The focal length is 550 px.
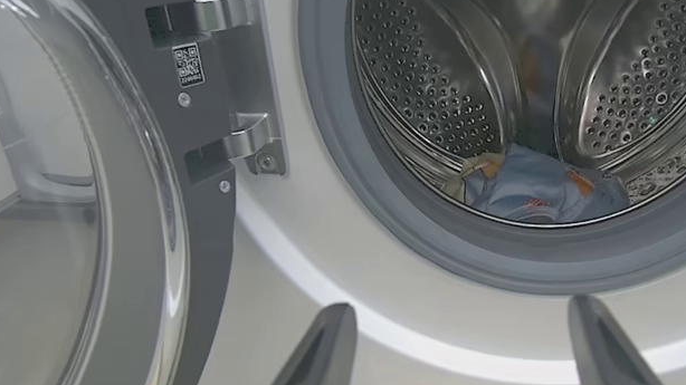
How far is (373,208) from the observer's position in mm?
360

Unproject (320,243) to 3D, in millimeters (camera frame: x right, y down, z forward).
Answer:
(-14, 35, 376)

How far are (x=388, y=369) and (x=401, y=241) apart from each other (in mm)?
106

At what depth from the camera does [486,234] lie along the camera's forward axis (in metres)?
0.368

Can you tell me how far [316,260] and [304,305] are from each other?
0.124 ft

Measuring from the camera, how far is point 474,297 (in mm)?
371

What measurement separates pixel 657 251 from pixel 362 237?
197mm

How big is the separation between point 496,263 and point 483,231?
0.026m

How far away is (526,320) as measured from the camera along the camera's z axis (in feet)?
1.214

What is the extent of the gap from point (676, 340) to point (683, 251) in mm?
76

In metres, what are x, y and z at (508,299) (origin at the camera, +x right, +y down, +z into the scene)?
(0.115, 0.075, 0.366)

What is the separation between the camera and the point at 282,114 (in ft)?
1.112

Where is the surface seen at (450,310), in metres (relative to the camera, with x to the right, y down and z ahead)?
(0.076, 0.084, 0.376)

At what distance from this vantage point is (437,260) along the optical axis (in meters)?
0.366

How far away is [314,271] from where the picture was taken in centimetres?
38.3

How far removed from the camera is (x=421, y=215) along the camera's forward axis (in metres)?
0.357

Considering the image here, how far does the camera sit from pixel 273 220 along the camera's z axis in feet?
1.225
